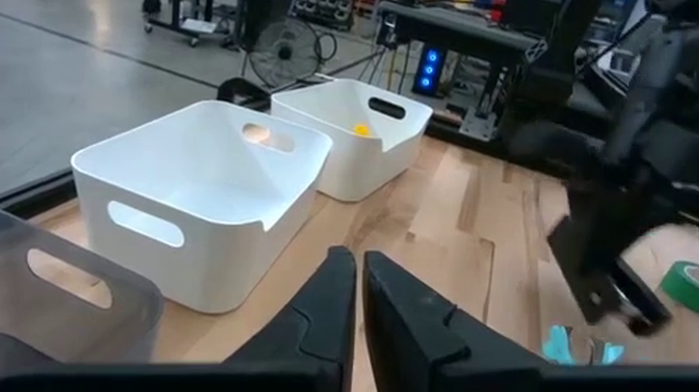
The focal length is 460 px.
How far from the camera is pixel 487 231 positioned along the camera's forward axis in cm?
51.9

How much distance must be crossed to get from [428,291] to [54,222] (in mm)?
394

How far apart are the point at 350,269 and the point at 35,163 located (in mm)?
1986

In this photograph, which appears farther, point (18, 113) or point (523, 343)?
point (18, 113)

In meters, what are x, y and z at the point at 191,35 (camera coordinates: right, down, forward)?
(-1.223, -1.243, 3.426)

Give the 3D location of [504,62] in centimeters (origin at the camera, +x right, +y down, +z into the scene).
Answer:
(34.6, -30.1, 104.3)

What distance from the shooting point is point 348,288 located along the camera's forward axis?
83 mm

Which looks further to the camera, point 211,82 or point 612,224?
point 211,82

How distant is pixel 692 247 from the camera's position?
61.3cm

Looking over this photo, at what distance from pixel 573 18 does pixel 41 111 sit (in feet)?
7.259

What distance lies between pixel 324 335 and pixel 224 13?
3.862 meters

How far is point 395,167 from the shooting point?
1.833ft

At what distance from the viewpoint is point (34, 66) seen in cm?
239.0

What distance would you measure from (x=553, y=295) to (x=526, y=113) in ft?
1.157

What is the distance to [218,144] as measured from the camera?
456 millimetres

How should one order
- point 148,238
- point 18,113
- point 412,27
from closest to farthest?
1. point 148,238
2. point 412,27
3. point 18,113

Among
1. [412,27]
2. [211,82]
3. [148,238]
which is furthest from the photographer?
[211,82]

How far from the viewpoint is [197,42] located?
11.148 ft

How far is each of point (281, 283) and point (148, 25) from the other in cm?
371.5

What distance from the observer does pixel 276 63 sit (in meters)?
3.240

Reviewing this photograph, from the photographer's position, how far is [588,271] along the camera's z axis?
15.29 inches

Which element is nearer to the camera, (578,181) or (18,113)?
(578,181)

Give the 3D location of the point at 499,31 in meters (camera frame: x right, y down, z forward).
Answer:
(0.341, -0.375, 1.054)
